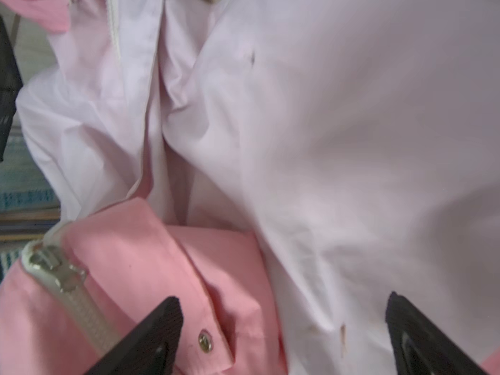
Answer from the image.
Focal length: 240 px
[INFO] fingertip distance (the silver snap at pixel (204, 338)): 7 cm.
[INFO] the white zipper at pixel (45, 261) distance (gripper tips): 13 cm.
